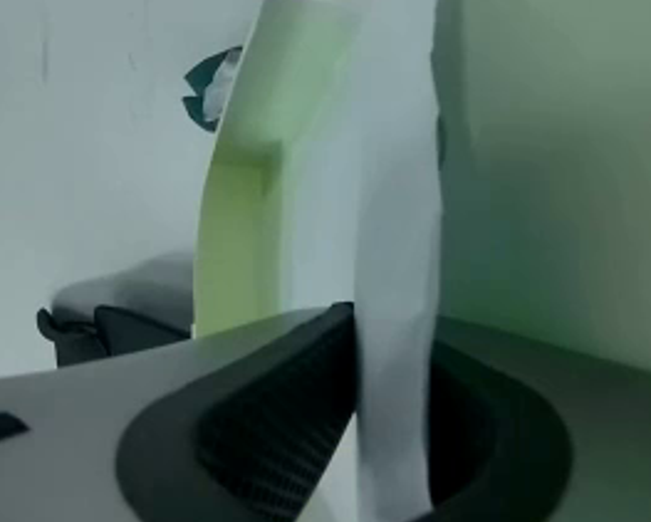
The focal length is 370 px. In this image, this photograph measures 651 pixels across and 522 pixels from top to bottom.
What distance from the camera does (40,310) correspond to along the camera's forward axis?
0.823m

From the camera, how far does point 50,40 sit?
403 mm

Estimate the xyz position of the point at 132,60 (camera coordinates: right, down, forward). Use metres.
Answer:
(-0.285, -0.266, 0.452)

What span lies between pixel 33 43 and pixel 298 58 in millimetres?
490

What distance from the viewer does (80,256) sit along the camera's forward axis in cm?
75.1

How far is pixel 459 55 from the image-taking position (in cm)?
11.4

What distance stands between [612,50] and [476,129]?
5.5 cm

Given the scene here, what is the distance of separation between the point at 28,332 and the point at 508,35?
49.98 inches

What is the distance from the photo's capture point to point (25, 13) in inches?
14.32

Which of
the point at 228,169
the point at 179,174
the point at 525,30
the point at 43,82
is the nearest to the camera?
the point at 525,30

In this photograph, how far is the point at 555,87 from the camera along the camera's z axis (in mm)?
77

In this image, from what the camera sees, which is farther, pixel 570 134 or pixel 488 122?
pixel 488 122

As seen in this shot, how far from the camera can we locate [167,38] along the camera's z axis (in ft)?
1.429

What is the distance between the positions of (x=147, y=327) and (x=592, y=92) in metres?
0.867

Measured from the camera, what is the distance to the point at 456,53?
11.5 centimetres

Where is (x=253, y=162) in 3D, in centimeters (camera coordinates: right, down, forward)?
(-6.1, -8.0, 30.3)

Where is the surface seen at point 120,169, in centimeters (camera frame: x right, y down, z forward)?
(-35.7, -13.9, 59.9)

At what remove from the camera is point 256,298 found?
0.315 metres

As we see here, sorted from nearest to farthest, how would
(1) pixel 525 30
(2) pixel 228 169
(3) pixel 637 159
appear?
1. (3) pixel 637 159
2. (1) pixel 525 30
3. (2) pixel 228 169

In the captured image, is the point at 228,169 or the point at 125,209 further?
the point at 125,209

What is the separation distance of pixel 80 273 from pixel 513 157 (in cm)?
92.3

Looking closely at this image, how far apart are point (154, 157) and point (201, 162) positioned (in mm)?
80

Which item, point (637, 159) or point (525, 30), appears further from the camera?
point (525, 30)
